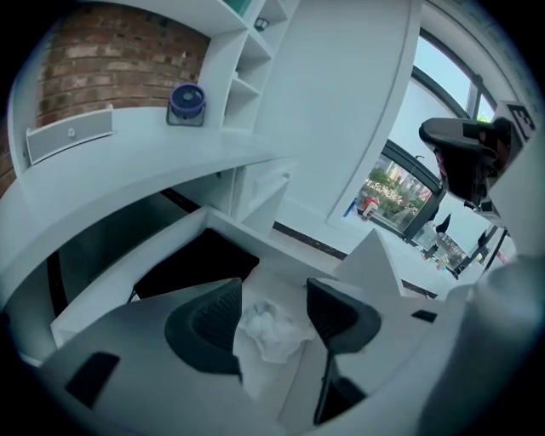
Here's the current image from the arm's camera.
Okay, the spot at 338,243 versus the spot at 232,317: which one's closer to the camera?
the spot at 232,317
farther from camera: the spot at 260,220 than the spot at 290,277? Answer yes or no.
yes
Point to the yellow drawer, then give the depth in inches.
can't see any yellow drawer
Could you estimate how far the drawer floor seen at 284,285 is from the camera?
approx. 9.5 inches
